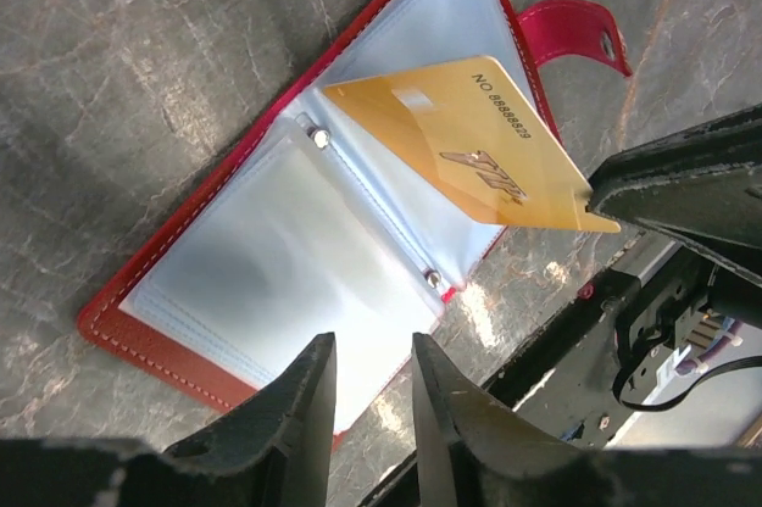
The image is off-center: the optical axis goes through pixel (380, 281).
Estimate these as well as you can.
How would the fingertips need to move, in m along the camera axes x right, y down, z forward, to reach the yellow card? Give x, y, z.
(0.019, -0.060, -0.018)
